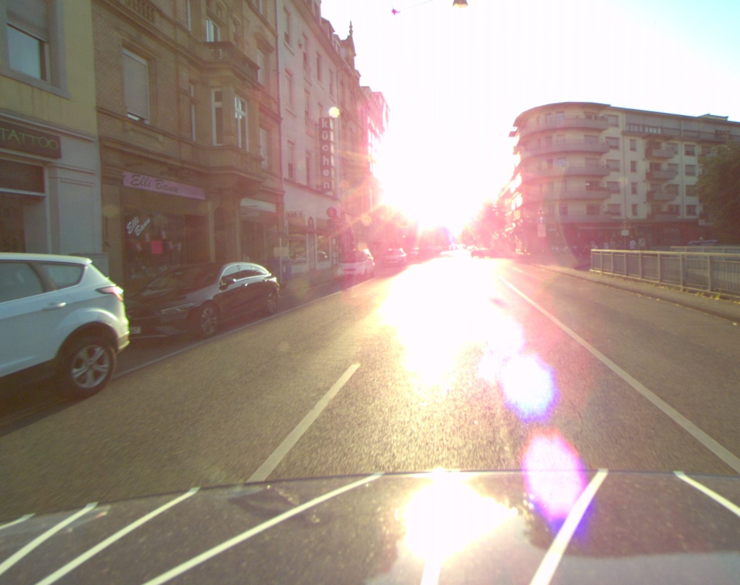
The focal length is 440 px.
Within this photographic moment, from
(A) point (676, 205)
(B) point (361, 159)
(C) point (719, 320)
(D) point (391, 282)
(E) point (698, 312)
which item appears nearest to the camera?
(C) point (719, 320)

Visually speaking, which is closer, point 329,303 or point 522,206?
point 329,303

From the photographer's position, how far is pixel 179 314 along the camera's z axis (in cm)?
852

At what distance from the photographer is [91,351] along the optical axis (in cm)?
604

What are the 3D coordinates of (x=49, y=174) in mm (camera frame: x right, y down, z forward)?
(-7069, -2776, 11435)

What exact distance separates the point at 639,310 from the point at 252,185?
15.1 meters

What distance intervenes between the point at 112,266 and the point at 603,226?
163 ft

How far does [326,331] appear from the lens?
944 centimetres

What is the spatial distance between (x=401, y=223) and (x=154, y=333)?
60.1 meters

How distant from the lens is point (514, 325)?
8.42 m

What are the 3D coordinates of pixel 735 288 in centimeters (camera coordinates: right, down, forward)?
(806, -3, 822)

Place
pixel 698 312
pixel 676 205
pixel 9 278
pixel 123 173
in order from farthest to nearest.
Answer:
pixel 676 205 > pixel 123 173 > pixel 698 312 > pixel 9 278

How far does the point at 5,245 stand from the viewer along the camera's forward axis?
12.7 meters

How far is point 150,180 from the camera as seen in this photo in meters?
14.3

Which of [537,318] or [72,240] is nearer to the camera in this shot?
[537,318]

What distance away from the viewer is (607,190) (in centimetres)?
4678

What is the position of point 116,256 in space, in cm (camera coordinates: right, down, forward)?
(-646, -106, 1316)

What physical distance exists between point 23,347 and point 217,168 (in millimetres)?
12914

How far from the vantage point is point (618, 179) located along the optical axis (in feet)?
159

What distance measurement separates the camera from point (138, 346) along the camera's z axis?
27.2 feet

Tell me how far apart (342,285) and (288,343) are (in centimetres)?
1291

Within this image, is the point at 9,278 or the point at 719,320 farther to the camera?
the point at 719,320

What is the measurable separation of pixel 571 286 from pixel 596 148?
40065 millimetres
